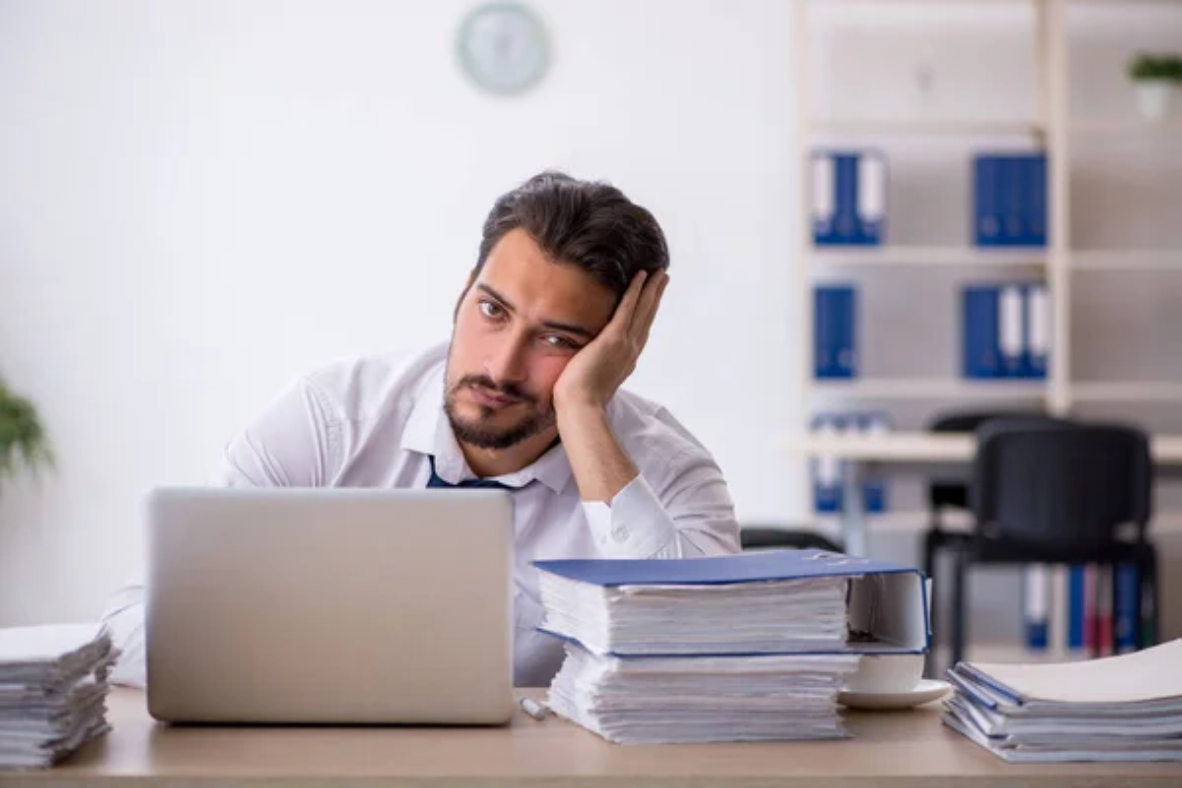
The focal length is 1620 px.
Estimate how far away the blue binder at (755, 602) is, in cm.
134.7
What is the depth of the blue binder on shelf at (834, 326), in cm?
523.0
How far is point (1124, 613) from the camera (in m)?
5.082
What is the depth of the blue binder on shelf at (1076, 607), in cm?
517.6
